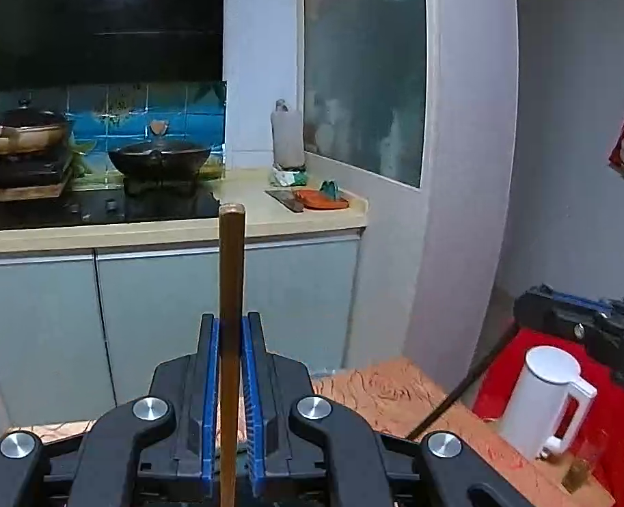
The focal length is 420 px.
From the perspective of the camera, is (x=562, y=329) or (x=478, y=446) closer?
(x=562, y=329)

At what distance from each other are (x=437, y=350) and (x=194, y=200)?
2.787 feet

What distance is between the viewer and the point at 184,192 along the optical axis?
128.4 cm

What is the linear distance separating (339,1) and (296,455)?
55.68 inches

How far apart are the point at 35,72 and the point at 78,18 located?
23.0 cm

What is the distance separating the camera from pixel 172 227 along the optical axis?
39.87 inches

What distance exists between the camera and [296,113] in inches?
59.66

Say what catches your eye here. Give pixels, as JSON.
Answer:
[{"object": "chopstick", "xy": [229, 291]}]

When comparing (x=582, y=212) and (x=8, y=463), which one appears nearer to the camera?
(x=8, y=463)

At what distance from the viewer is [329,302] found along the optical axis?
50.47 inches

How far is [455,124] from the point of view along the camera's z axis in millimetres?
920

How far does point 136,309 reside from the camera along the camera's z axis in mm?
1037

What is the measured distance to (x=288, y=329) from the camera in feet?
4.123

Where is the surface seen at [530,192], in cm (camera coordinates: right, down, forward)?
(123.1, -30.9, 211.0)

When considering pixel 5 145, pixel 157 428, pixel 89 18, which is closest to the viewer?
pixel 157 428

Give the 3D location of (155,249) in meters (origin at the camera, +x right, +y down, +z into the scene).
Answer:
(-0.390, -0.007, 1.006)

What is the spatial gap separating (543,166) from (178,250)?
193.0 cm

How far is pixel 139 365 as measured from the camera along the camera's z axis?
1.101m
